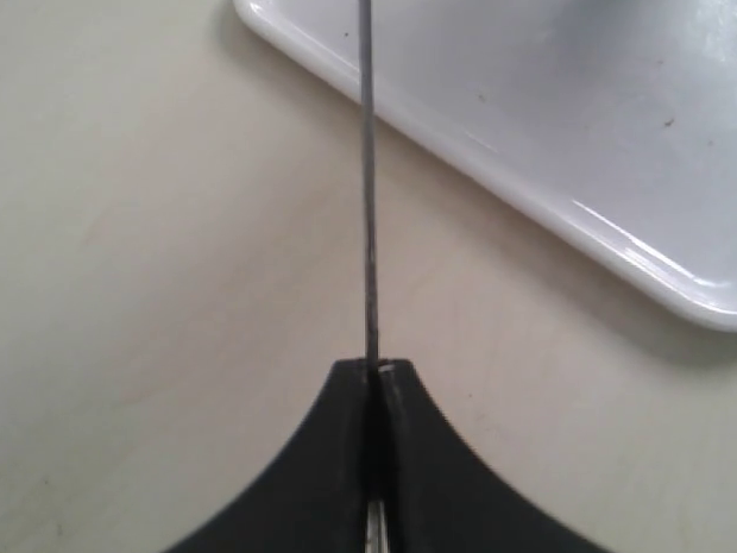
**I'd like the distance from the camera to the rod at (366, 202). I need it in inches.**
8.8 in

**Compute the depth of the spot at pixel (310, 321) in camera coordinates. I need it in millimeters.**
208 mm

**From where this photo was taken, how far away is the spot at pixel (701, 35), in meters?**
0.238 m

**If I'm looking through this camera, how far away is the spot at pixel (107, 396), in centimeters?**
20.4 cm

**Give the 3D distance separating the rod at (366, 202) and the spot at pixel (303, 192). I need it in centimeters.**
2.5 cm

